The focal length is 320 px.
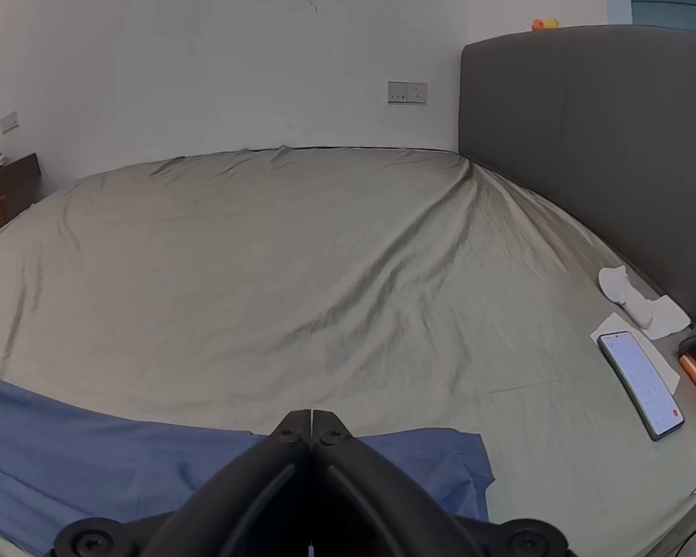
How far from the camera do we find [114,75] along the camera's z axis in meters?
1.003

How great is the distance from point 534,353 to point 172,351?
16.68 inches

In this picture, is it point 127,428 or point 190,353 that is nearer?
point 127,428

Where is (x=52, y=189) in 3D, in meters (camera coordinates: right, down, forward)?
(-1.672, -0.533, 1.231)

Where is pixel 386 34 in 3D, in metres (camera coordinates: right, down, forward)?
(0.193, -1.037, 1.097)

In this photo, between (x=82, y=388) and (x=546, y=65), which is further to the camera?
(x=546, y=65)

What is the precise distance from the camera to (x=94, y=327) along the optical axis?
0.344 meters

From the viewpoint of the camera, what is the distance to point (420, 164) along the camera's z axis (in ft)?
3.482

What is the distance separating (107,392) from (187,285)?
8.21 inches

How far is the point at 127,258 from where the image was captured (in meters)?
0.505

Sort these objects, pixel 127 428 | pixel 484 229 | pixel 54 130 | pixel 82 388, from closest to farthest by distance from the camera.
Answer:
pixel 127 428, pixel 82 388, pixel 484 229, pixel 54 130

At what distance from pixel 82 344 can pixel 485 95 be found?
1.378 metres

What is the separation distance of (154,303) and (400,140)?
1.292 metres

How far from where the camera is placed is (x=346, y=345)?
0.343 m

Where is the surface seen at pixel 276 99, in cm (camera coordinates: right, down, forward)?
(-29.3, -78.0, 121.6)

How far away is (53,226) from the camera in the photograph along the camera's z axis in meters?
0.677

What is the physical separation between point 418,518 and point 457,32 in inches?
63.97

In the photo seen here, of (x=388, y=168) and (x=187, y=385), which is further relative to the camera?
(x=388, y=168)

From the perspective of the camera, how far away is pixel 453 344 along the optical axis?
34.6 cm

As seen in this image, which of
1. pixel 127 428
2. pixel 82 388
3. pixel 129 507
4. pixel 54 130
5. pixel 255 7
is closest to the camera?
pixel 129 507

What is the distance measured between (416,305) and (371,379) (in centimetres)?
13.4

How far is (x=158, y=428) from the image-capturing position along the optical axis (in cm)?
23.4

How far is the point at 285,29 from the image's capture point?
104.7 centimetres
